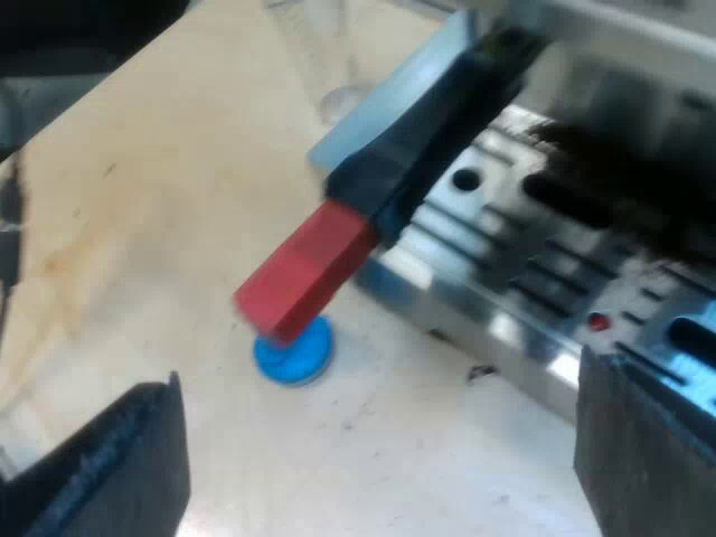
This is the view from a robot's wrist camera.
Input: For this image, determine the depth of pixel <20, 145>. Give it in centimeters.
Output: Looks like 62.8 cm.
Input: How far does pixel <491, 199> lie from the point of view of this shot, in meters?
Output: Maybe 0.389 m.
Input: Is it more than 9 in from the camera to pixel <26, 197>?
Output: yes
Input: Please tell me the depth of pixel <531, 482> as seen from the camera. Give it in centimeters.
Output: I'd estimate 35.6 cm.
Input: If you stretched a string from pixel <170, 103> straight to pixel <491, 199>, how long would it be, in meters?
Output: Around 0.334 m, point to point.
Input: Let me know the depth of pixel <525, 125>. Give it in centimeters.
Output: The camera is 41.0 cm from pixel <525, 125>.
